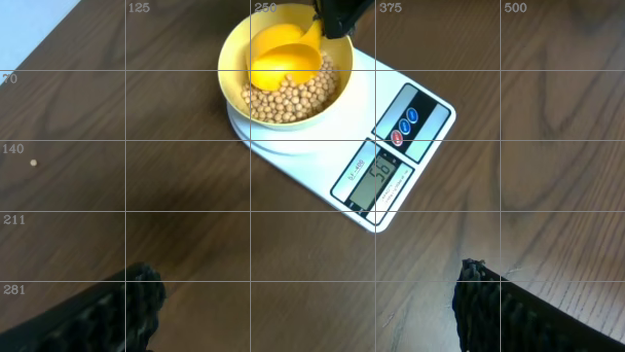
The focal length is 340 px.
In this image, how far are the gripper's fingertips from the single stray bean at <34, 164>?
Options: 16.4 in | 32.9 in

16.4 in

